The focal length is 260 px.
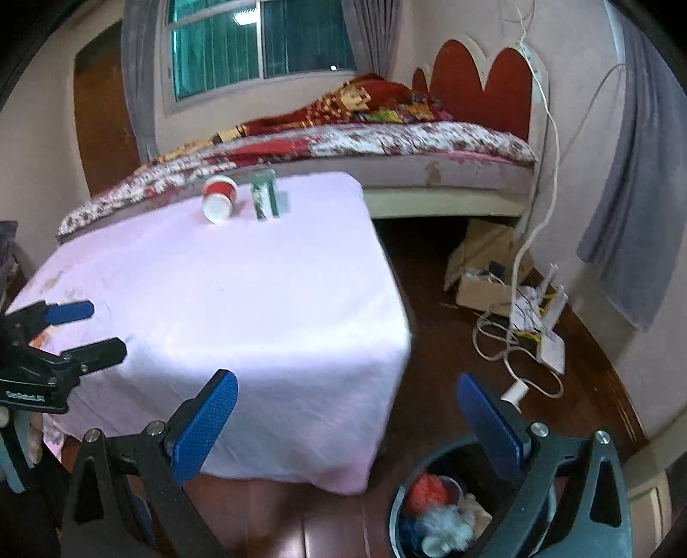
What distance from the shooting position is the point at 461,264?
0.91 m

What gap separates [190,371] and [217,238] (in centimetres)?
23.7

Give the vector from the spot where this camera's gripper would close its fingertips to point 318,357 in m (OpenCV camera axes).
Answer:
(-0.023, 0.010, 0.068)

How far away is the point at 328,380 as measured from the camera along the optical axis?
207 millimetres

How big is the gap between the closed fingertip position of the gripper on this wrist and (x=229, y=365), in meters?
0.12

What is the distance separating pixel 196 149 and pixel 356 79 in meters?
1.14

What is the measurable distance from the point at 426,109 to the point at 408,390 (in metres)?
1.43

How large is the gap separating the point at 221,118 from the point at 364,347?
2.26m

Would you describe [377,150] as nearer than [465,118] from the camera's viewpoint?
Yes

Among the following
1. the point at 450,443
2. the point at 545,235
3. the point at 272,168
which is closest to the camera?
the point at 450,443

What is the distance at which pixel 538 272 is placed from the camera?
33.44 inches

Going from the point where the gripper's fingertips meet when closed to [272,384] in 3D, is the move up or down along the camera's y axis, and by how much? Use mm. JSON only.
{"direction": "down", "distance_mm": 37}

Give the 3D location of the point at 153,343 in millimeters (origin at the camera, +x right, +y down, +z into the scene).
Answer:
(-188, 46, 205)

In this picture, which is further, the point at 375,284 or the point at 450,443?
the point at 450,443

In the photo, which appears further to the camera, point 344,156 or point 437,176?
point 437,176

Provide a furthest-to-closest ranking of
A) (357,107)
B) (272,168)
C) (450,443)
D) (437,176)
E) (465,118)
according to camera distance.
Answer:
(357,107), (465,118), (437,176), (272,168), (450,443)

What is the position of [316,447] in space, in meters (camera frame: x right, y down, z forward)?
(-0.039, 0.196, 0.301)

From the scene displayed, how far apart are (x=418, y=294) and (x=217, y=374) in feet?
2.83

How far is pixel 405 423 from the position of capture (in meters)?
0.56

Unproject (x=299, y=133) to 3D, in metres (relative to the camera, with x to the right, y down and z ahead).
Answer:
(-0.173, -0.594, 0.822)

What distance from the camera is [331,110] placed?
1272 millimetres

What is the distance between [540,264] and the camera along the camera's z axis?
0.83 metres

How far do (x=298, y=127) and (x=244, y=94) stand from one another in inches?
34.78

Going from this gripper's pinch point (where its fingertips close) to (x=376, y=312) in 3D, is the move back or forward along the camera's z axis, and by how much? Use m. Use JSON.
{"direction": "forward", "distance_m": 0.086}

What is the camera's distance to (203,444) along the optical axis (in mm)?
74

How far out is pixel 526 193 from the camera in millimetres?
762

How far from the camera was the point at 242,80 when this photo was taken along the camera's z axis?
4.711ft
